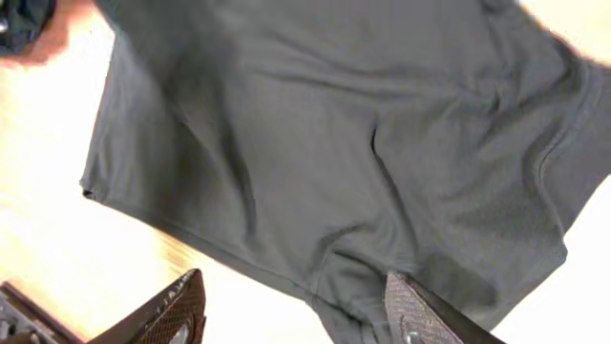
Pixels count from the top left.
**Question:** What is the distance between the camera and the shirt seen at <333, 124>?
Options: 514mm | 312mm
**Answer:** 312mm

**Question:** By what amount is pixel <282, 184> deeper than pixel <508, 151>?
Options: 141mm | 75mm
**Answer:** 75mm

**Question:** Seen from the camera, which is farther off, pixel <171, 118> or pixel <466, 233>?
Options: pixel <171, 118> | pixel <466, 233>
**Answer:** pixel <171, 118>

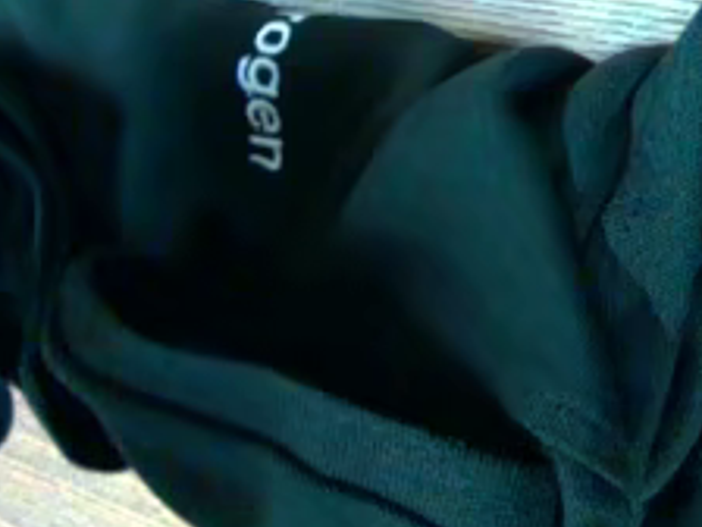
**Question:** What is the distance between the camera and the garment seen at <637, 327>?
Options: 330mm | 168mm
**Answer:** 168mm

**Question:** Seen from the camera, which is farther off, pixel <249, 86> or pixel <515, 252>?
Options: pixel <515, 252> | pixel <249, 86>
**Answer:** pixel <249, 86>

